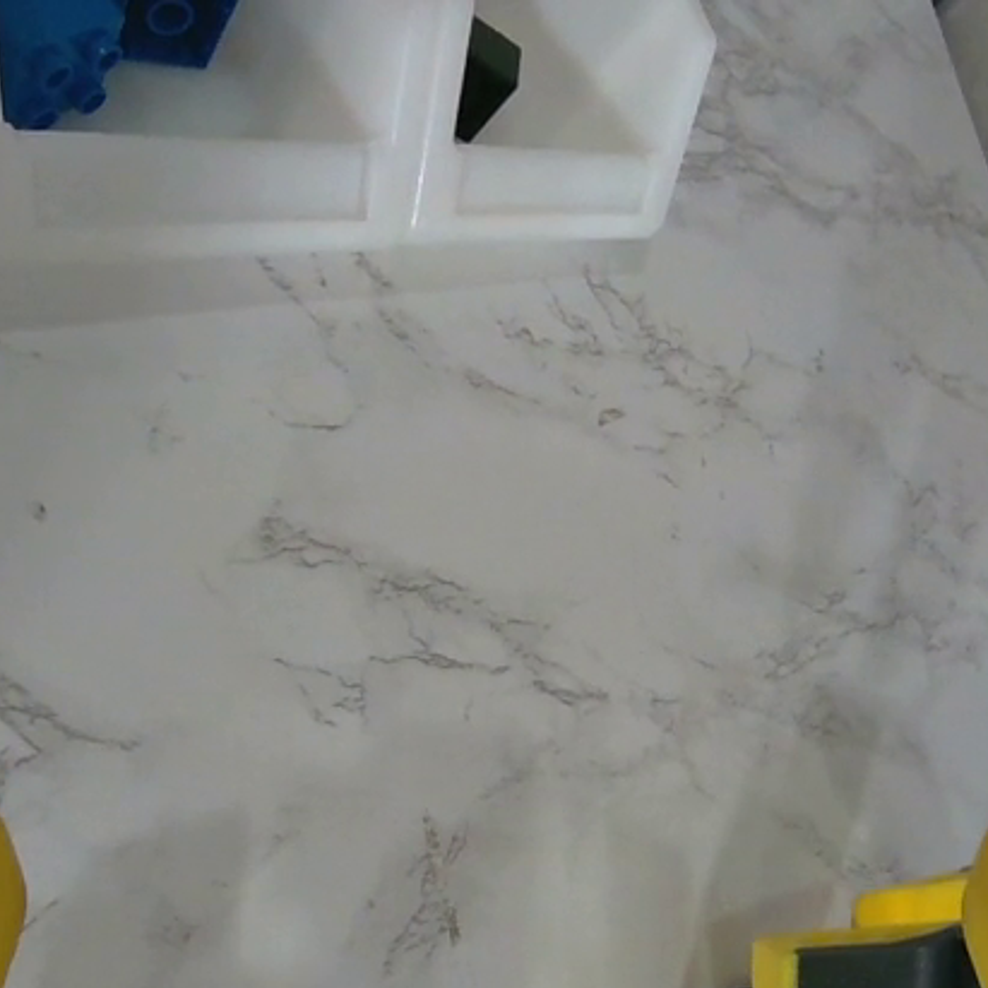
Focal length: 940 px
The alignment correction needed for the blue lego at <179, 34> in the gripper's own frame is 93 mm to the left and 75 mm up.
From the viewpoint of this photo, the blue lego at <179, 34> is 270 mm away.
